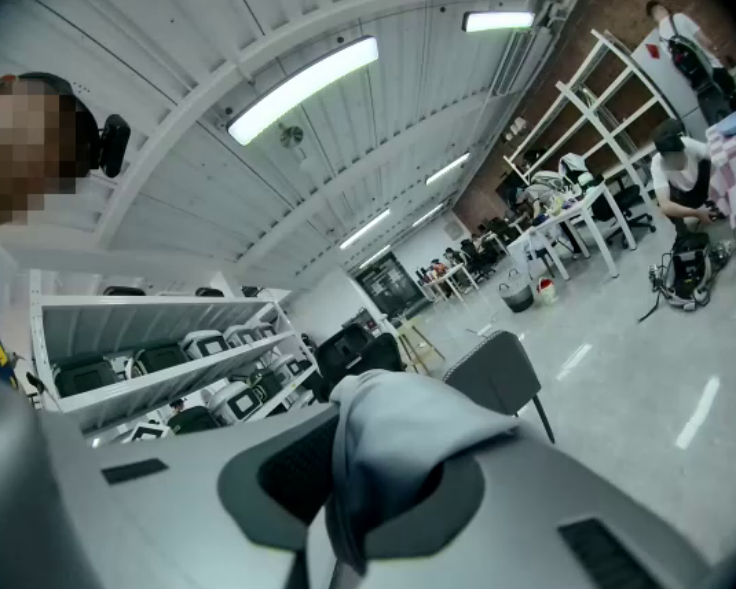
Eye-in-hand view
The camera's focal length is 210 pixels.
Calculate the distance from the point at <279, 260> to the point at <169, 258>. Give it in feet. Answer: 7.0
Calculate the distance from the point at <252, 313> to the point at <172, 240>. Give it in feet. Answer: 4.1
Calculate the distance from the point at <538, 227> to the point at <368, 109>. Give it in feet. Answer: 7.9
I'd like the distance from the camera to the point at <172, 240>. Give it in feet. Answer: 5.6
